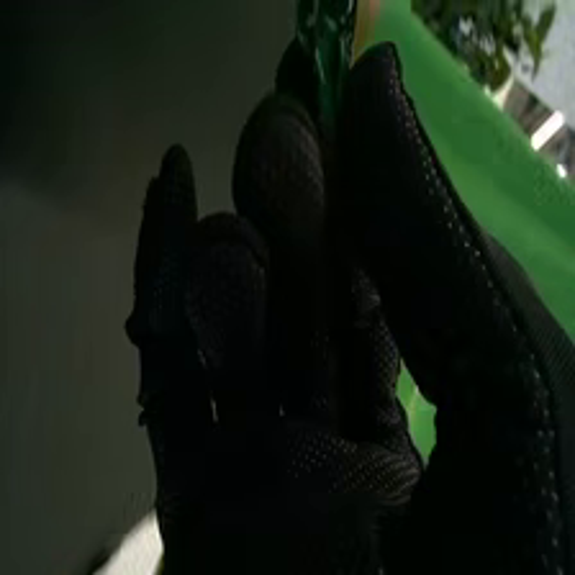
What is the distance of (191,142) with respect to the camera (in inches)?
7.28

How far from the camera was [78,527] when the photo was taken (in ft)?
0.713

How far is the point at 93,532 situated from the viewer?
0.234 meters

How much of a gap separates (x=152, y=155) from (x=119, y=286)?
0.164 feet

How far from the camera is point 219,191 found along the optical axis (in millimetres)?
222

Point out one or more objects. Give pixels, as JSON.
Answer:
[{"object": "green stem", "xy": [329, 50]}]

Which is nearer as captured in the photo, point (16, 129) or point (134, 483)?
point (16, 129)

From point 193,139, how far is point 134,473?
179mm

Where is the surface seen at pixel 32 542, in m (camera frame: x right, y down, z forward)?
(-0.167, 0.094, 0.186)

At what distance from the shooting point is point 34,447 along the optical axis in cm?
16.4

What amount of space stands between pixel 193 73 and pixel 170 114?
0.020 m

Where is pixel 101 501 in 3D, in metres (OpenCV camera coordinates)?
(-0.151, 0.097, 0.230)

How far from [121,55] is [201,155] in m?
0.064

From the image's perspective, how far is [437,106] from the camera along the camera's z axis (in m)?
1.225

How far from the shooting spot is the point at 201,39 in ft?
0.551

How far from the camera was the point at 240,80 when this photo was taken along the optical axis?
20.2 cm

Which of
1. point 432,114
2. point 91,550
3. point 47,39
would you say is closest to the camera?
point 47,39

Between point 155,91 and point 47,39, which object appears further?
point 155,91
